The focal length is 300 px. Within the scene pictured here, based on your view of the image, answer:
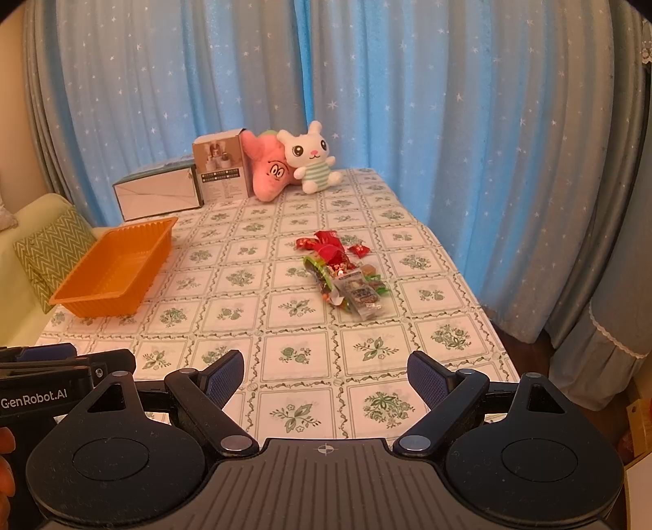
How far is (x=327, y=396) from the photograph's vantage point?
0.325 meters

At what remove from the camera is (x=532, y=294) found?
1097 millimetres

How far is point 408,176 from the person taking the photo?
99.2 centimetres

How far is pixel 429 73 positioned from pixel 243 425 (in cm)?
101.6

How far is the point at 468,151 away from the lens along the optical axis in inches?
33.04

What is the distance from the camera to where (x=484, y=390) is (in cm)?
7.6

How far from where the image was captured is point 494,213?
1008 millimetres

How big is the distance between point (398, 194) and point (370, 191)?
311 mm

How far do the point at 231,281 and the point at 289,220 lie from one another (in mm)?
220

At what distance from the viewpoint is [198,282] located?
0.515 m

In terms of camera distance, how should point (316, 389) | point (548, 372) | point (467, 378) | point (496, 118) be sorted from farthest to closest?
point (548, 372)
point (496, 118)
point (316, 389)
point (467, 378)

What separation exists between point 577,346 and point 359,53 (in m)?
1.352

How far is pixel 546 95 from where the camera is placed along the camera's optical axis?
2.199 feet

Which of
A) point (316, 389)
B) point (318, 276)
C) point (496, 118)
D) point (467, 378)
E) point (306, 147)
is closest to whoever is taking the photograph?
point (467, 378)

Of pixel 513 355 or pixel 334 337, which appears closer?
pixel 334 337

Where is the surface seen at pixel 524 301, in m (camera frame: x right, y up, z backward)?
(0.883, -0.087, -1.139)

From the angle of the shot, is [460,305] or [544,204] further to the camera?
[544,204]

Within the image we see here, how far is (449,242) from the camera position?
107.1cm

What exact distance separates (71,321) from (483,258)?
1.363 metres

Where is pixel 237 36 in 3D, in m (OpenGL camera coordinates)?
(-0.291, 0.824, -0.744)

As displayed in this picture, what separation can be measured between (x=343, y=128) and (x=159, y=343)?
0.802 metres

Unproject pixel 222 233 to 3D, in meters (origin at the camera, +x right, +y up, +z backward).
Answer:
(-0.227, 0.109, -0.649)

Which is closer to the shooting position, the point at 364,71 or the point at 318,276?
the point at 318,276
